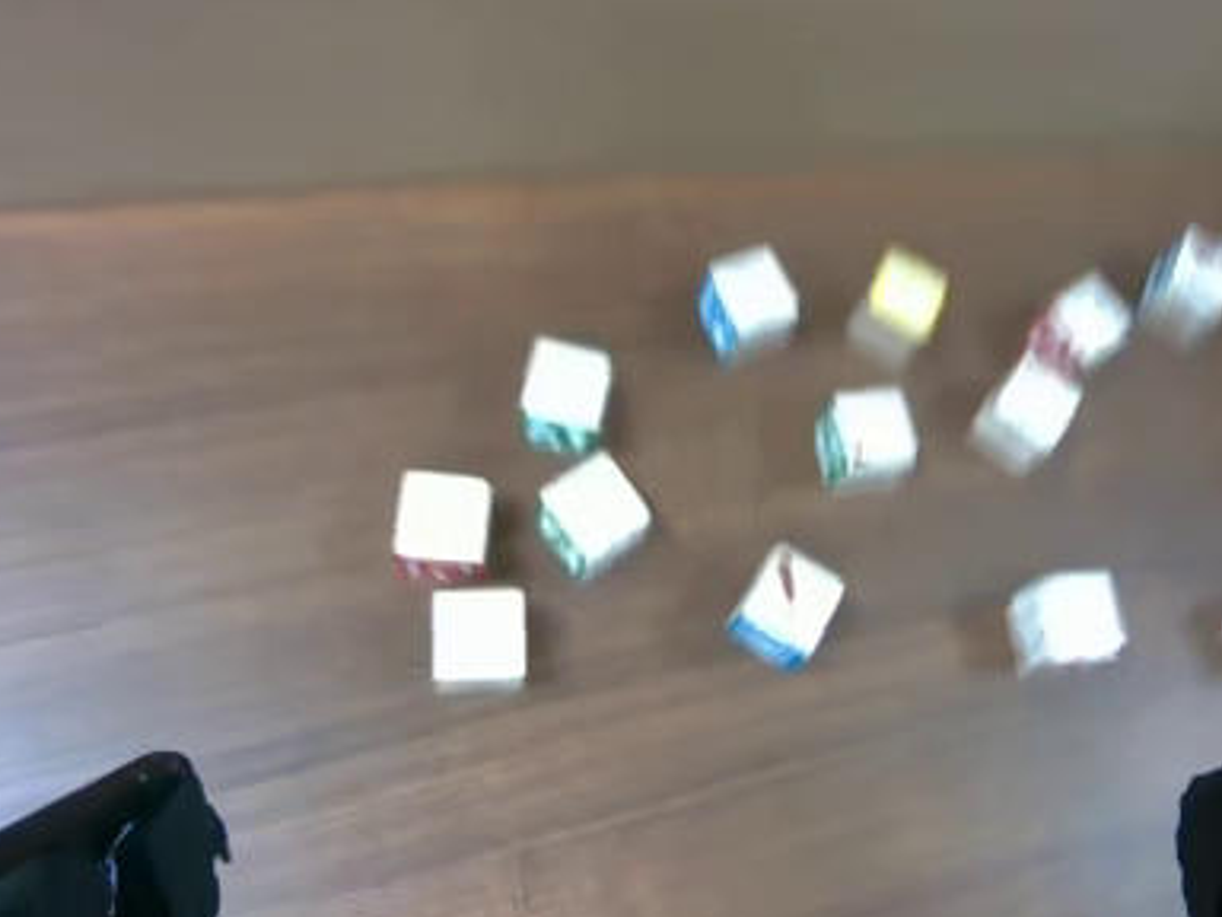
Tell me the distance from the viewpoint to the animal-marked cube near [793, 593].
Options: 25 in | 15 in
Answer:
15 in
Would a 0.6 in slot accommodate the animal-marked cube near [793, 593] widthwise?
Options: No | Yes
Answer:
No
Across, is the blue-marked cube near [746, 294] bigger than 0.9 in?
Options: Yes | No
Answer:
Yes
